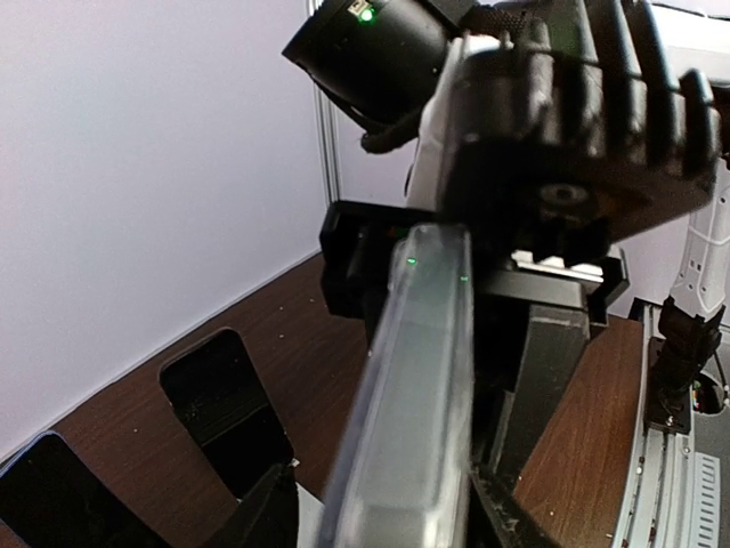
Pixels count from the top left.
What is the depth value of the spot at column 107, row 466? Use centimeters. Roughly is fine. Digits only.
37
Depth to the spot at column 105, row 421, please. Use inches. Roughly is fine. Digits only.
17
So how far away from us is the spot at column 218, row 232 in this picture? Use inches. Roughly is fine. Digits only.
27
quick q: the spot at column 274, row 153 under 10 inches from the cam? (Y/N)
N
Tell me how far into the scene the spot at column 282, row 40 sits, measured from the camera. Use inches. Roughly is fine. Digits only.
27
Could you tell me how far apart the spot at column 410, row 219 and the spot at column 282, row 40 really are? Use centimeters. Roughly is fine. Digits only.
80
